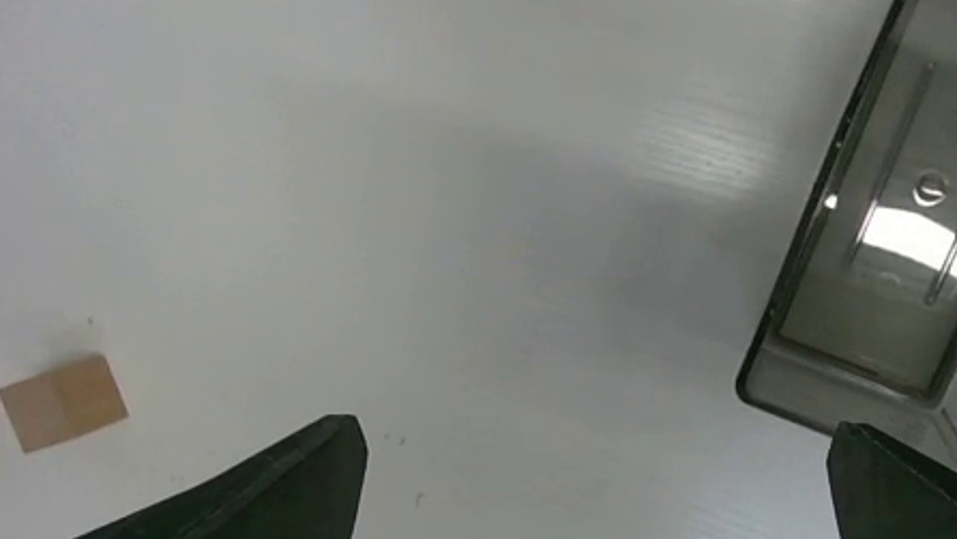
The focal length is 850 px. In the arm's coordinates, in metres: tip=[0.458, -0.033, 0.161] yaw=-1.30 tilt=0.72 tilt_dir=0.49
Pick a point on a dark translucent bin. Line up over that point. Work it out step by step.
Dark translucent bin: at (874, 151)
Spot straight below the gripper: (682, 306)
Offset right in the picture ≈ 0.068 m
Offset up in the picture ≈ 0.057 m
Picture right, in the arm's axes = (cos(yaw), sin(yaw)) = (cos(-1.30), sin(-1.30)) = (0.267, -0.964)
Picture up, in the arm's axes = (-sin(yaw), cos(yaw)) = (0.964, 0.267)
Move = offset right × picture right + offset up × picture up = 0.068 × (0.267, -0.964) + 0.057 × (0.964, 0.267) = (0.073, -0.050) m
New position = tip + move = (0.458, -0.033) + (0.073, -0.050) = (0.531, -0.083) m
Distance to move = √(0.073² + (-0.050)²) = 0.088 m
Lined up before the move (within 0.02 m)? 0.088 ≥ 0.02, so no
